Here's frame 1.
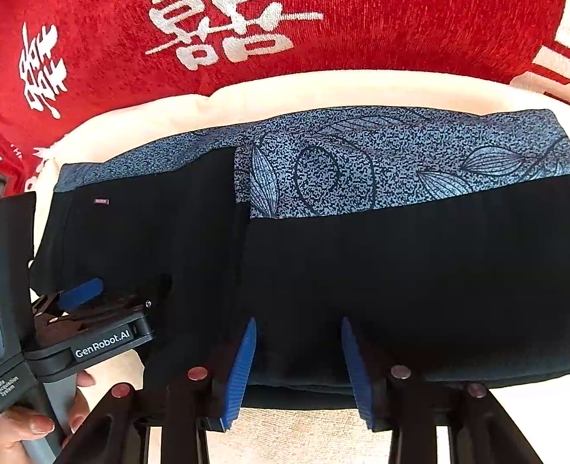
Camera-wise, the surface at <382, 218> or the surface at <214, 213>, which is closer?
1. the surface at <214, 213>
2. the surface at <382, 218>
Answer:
2
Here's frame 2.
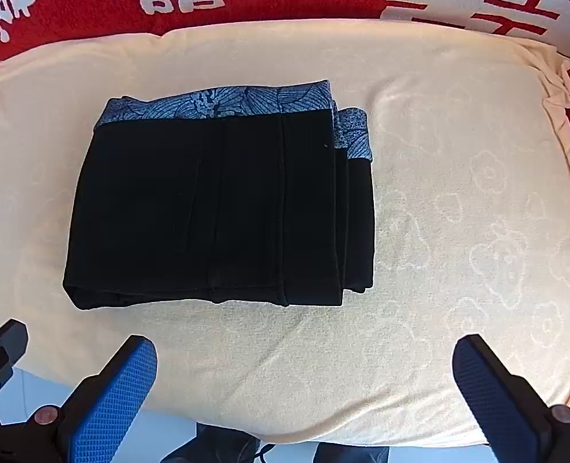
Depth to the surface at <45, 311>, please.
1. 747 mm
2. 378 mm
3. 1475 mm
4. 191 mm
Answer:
2
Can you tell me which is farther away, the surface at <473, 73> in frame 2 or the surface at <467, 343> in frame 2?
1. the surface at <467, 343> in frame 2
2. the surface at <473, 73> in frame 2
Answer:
2
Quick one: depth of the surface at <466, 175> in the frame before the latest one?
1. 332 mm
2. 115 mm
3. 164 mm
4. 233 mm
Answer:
2
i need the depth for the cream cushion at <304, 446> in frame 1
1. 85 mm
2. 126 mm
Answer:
2
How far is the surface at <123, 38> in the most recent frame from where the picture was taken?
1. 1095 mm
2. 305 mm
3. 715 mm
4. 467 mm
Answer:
4
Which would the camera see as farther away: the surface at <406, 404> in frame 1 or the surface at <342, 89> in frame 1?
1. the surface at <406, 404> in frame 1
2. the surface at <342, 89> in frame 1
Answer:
2
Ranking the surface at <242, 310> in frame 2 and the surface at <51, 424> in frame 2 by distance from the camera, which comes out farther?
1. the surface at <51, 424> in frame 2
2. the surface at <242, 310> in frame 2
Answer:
2
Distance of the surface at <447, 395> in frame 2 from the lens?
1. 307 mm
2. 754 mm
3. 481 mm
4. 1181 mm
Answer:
1
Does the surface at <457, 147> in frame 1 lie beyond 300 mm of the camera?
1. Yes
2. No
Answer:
2
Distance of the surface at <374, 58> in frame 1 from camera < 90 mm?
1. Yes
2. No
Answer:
2
